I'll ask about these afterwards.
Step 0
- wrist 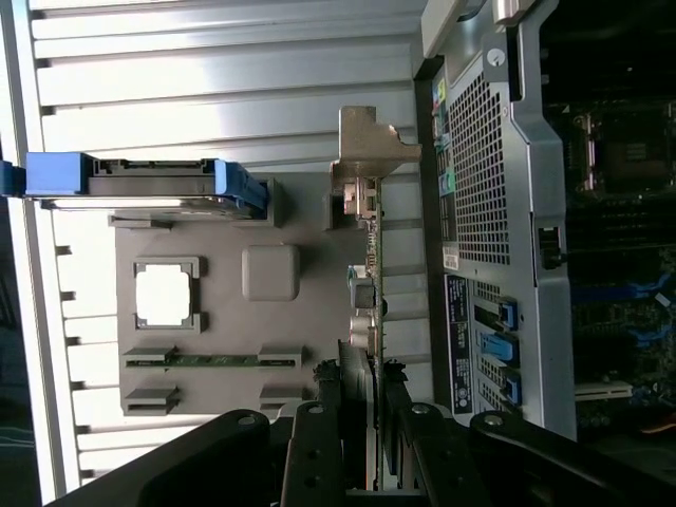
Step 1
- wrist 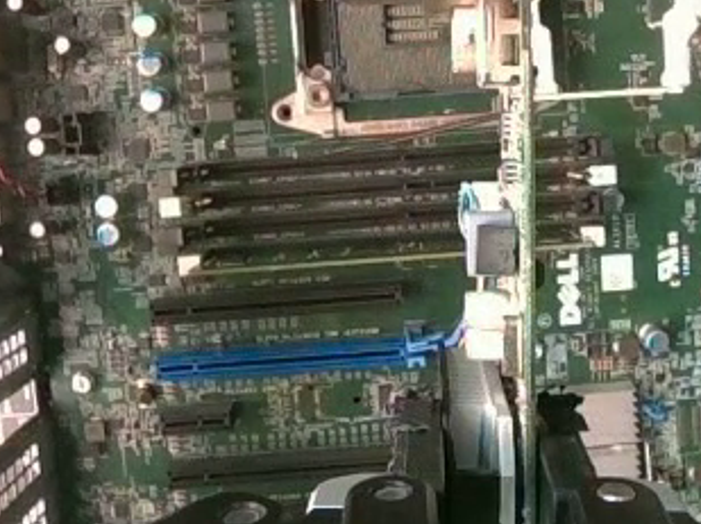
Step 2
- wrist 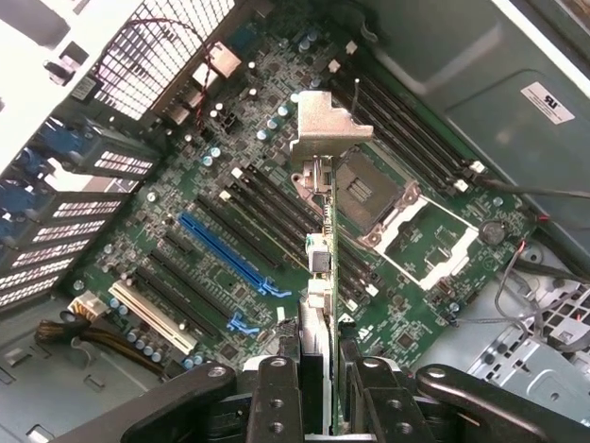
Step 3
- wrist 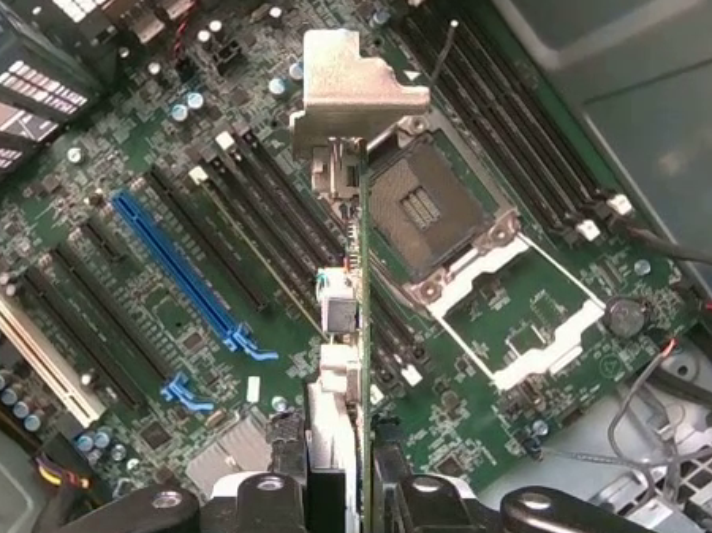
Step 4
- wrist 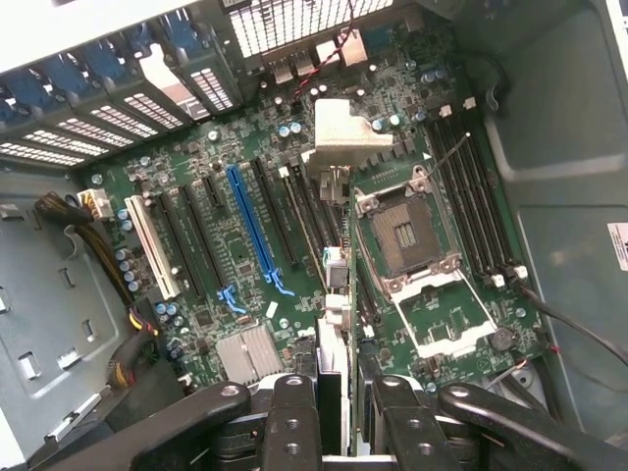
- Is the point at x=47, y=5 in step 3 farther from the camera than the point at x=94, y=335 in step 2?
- no
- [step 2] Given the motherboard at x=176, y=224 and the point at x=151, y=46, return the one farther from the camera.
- the motherboard at x=176, y=224
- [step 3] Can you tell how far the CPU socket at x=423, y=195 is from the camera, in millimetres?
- about 323 mm
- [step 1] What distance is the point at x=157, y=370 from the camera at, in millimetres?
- about 331 mm
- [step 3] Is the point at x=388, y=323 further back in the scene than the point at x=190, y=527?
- yes
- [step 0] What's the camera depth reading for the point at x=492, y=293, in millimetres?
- about 300 mm
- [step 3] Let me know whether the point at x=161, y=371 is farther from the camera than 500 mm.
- no
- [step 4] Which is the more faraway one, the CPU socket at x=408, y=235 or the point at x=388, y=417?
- the CPU socket at x=408, y=235
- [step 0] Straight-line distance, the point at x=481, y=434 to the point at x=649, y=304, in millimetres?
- about 343 mm
